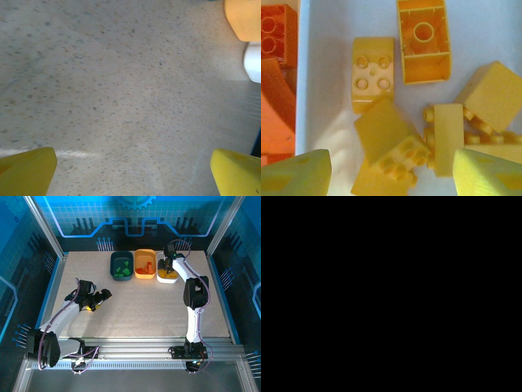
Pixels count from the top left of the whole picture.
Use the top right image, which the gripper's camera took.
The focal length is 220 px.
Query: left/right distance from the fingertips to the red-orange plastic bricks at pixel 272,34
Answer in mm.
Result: 94 millimetres to the left
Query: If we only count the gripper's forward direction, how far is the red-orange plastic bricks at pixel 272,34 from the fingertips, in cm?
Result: About 10.3 centimetres
